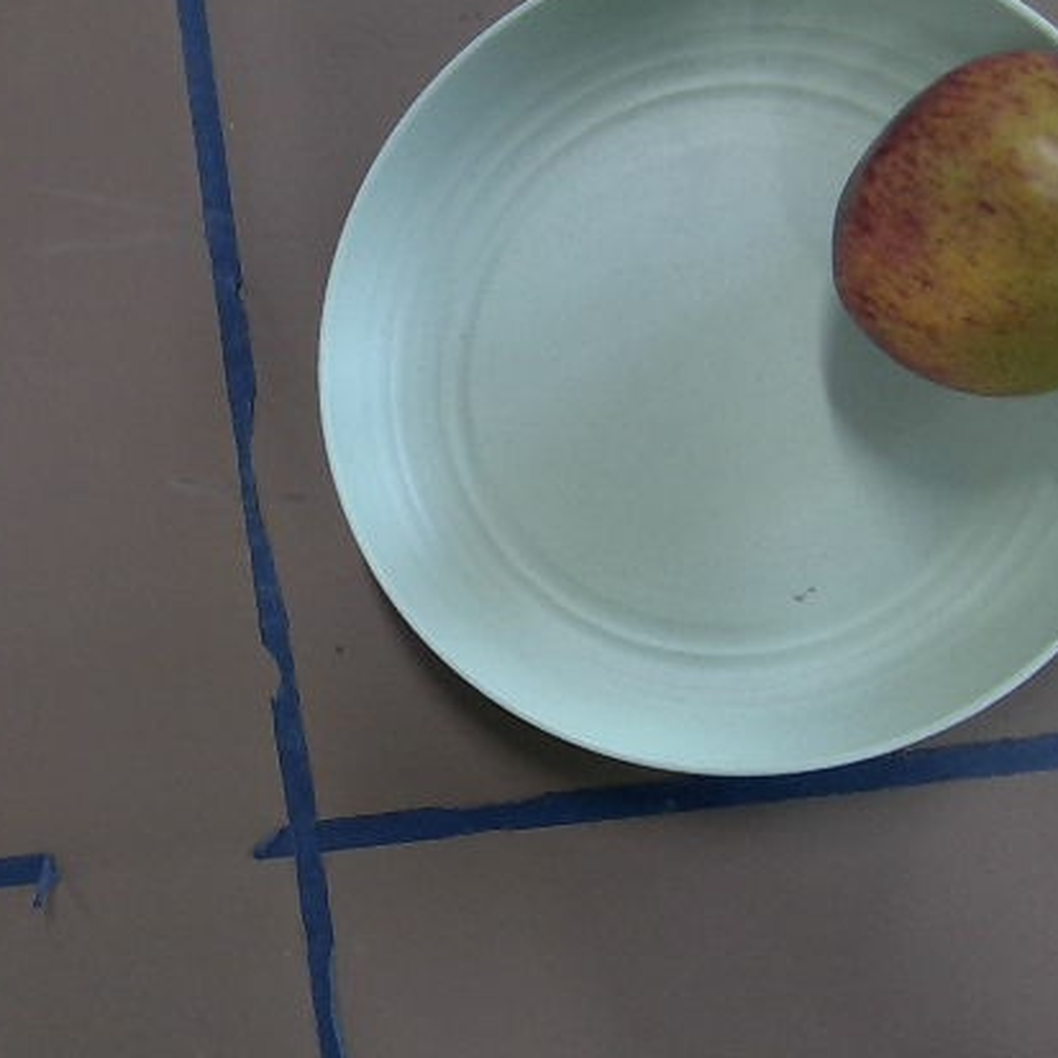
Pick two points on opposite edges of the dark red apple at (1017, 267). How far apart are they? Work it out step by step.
Real size ≈ 7.7 cm
Edge pixels: (1001, 395), (1045, 55)
Size in pixels = √((1045 − 1001)² + (395 − 55)²) = 343 px
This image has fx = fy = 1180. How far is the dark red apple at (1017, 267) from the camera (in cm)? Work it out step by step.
Distance from the camera = focal length × real size ÷ size in pixels = 1180 × 7.7 ÷ 343 = 26.5 cm
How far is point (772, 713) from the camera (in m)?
0.326
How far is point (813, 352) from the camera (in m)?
0.337
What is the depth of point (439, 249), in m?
0.354
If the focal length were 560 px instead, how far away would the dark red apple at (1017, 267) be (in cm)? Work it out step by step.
Distance from the camera = focal length × real size ÷ size in pixels = 560 × 7.7 ÷ 343 = 12.6 cm
